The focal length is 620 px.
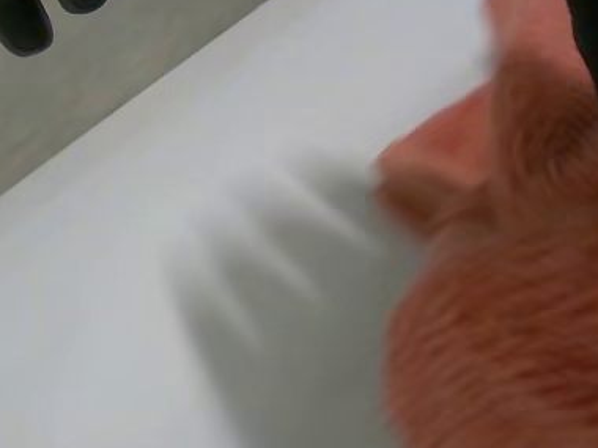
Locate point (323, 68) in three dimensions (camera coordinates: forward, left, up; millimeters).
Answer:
(396, -15, 101)

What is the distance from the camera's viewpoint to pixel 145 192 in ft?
1.28

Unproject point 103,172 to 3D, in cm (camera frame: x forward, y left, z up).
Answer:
(47.3, 15.3, 4.1)

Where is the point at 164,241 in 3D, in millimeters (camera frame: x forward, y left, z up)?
(316, 69, -9)

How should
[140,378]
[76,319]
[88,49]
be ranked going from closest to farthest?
[140,378], [76,319], [88,49]

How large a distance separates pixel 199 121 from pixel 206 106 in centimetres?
2.3

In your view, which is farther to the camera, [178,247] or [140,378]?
[178,247]

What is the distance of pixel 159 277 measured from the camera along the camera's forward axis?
28.7cm

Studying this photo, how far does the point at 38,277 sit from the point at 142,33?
1.074 ft

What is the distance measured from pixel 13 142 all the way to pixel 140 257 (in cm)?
36.5

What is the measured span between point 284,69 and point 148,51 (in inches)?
9.54

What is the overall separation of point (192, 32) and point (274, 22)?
11.7 centimetres

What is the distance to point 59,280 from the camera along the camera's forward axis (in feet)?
1.14

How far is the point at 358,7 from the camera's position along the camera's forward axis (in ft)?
1.51

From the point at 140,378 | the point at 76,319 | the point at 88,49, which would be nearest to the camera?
the point at 140,378

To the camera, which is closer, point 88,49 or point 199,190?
point 199,190

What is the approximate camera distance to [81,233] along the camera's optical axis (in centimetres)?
39.1

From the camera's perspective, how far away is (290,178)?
0.30 meters

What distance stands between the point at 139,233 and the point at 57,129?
32.7cm

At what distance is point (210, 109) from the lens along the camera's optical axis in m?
0.45

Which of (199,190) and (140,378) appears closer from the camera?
(140,378)

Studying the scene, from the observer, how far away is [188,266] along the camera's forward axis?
0.28 metres

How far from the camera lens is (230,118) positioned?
16.19 inches
